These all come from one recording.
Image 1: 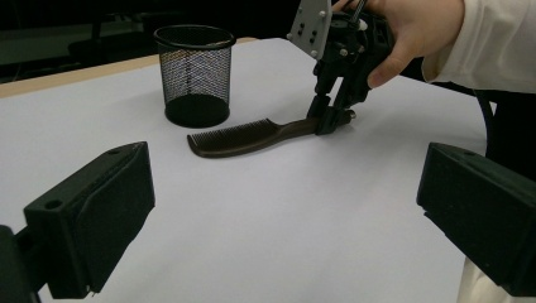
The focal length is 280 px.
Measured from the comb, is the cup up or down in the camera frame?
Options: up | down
up
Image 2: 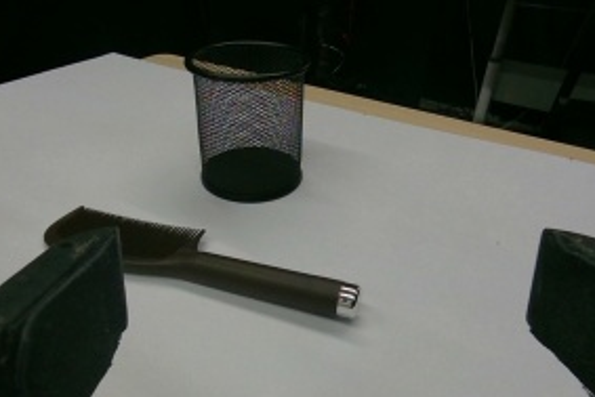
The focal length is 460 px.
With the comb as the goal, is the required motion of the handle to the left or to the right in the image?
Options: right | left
left
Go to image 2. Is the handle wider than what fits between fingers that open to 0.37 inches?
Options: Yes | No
Yes
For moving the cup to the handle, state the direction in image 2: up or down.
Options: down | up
down
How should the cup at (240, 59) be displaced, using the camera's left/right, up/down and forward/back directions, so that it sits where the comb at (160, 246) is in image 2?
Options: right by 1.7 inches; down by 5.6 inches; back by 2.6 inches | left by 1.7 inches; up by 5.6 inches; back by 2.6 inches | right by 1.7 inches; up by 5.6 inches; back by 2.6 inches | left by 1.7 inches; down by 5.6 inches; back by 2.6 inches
left by 1.7 inches; down by 5.6 inches; back by 2.6 inches
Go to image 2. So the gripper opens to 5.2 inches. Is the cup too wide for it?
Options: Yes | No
No
